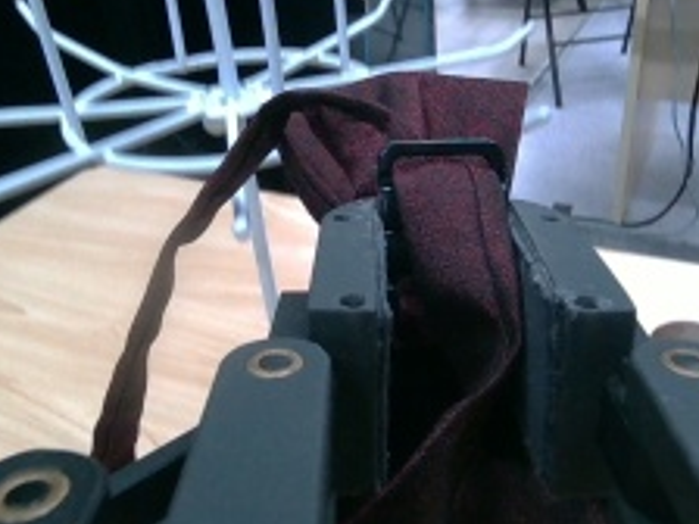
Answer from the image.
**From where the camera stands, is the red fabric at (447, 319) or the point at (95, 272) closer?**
The red fabric at (447, 319)

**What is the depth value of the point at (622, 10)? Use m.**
About 2.721 m

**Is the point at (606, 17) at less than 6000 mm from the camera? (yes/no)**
Yes

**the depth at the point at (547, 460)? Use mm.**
About 82 mm

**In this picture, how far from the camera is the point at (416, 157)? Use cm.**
About 12.2 cm

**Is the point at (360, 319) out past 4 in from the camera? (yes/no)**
No

